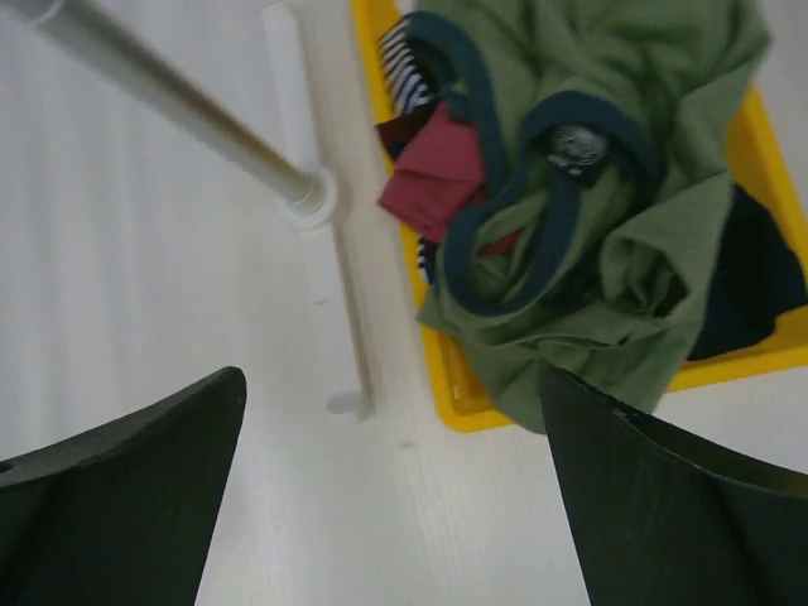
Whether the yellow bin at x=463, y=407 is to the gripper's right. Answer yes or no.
Yes.
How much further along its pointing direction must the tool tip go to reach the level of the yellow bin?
3.2 in.
